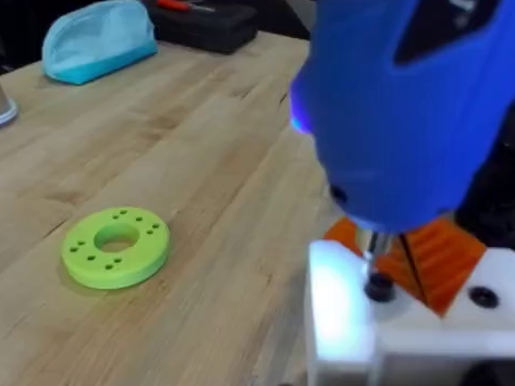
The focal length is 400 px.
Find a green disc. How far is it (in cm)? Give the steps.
Position in the image: (105, 266)
Endpoints: (63, 247), (168, 247)
Size in pixels = 168 - 63 = 105 px
Real size ~ 8.6 cm
Depth = focal length * real size / size in pixels = 400 * 8.6 / 105 = 32.8 cm
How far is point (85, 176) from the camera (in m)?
0.45
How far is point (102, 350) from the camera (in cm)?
28.9
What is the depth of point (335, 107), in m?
0.08
